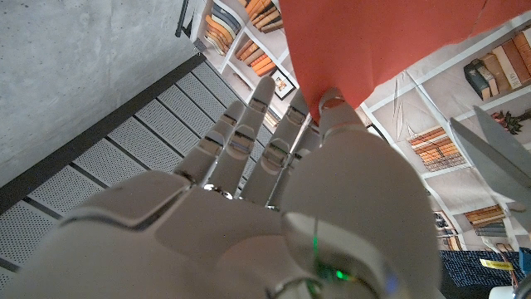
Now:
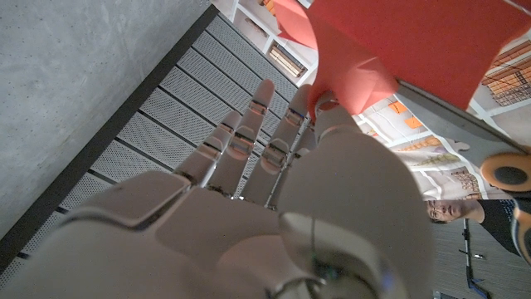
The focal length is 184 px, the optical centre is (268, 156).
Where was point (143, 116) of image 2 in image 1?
[108, 142]
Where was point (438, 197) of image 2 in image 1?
hidden
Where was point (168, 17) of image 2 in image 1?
[157, 56]
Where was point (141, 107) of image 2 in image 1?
[109, 133]
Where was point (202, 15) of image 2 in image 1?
[189, 59]
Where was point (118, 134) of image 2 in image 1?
[74, 159]
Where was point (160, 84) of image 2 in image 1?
[136, 113]
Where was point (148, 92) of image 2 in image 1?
[121, 119]
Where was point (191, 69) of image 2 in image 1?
[171, 104]
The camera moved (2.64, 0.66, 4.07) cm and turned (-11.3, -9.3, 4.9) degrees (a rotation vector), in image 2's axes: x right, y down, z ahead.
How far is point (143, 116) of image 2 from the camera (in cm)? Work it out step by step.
In image 1: (108, 142)
Lens distortion: small
Corrected for the turn = (108, 142) rotated by (11.3, 9.3, -4.9) degrees = (149, 120)
Disparity in x = 149 - 143 = 6 px, too small to triangulate
Estimated depth ~ 117.6 cm
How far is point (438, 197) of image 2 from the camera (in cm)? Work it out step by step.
In image 1: hidden, so can't triangulate
Estimated depth ~ 96.1 cm
